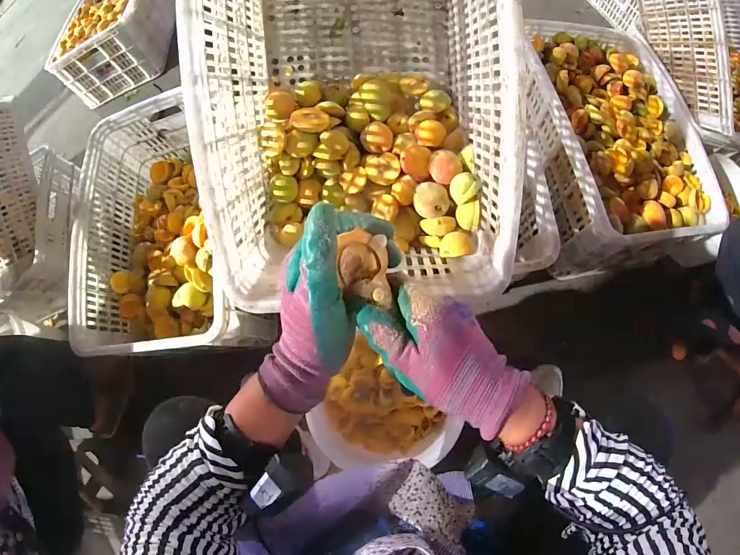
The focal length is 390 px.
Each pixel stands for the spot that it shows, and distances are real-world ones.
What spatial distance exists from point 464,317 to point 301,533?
11.81 inches

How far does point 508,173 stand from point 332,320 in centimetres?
27.4

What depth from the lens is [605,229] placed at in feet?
1.761

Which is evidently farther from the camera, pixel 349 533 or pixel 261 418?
pixel 349 533

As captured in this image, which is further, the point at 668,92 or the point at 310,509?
the point at 668,92

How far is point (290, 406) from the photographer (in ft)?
0.878

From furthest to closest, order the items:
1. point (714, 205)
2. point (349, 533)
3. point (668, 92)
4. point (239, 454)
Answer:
point (668, 92)
point (714, 205)
point (349, 533)
point (239, 454)

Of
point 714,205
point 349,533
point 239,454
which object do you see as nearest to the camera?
point 239,454

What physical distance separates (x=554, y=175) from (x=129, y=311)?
932 millimetres

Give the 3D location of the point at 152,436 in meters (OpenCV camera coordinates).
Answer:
(-0.234, 0.165, 0.338)

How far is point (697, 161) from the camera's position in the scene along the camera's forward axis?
57.5 centimetres

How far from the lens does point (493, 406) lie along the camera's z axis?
24.2 cm

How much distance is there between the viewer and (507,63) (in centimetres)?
35.3

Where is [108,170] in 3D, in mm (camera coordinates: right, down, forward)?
(-603, -264, 721)

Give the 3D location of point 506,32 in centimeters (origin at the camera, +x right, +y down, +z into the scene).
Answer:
(14.4, -26.7, 33.3)

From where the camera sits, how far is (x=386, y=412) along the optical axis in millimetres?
665

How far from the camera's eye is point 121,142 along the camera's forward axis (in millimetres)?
742

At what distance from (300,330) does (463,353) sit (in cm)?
11.3

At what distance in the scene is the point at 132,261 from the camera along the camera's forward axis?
0.760 meters

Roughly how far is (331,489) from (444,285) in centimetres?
28.2

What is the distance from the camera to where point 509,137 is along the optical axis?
38.5 centimetres

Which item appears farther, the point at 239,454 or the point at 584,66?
the point at 584,66

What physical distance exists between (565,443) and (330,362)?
18.5cm
